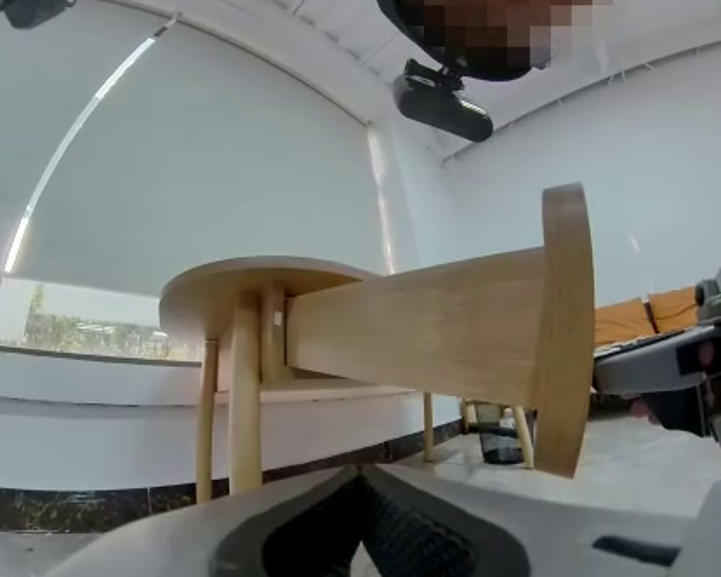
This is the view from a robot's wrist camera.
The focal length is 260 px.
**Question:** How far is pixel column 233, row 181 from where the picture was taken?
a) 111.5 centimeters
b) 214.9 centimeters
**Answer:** a) 111.5 centimeters

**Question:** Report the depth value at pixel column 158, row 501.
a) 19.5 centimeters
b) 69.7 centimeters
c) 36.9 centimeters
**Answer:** c) 36.9 centimeters

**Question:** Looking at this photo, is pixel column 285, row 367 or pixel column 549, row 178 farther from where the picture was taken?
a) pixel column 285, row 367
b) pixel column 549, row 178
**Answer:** b) pixel column 549, row 178

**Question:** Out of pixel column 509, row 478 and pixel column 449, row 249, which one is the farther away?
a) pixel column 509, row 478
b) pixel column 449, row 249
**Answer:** b) pixel column 449, row 249

